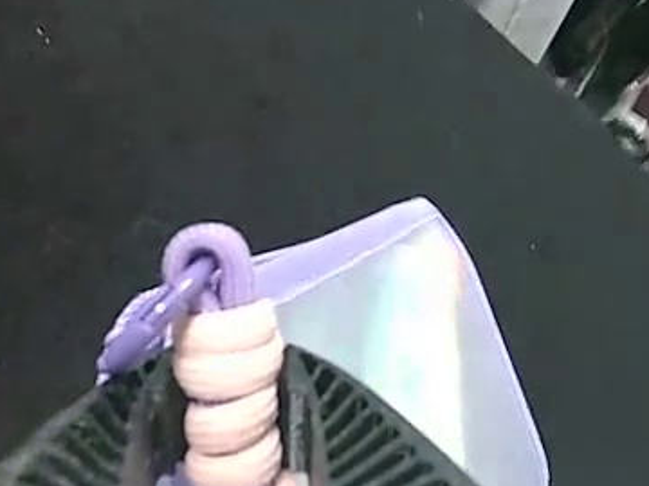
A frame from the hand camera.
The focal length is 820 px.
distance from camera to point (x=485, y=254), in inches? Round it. About 15 inches
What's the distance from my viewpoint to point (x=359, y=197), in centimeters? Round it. About 36 centimeters
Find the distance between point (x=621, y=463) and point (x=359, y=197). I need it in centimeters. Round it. About 16 centimeters
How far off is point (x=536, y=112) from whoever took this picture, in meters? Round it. About 0.43 meters
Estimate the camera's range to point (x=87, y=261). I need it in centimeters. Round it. About 29 centimeters
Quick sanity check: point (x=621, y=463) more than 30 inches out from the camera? Nope
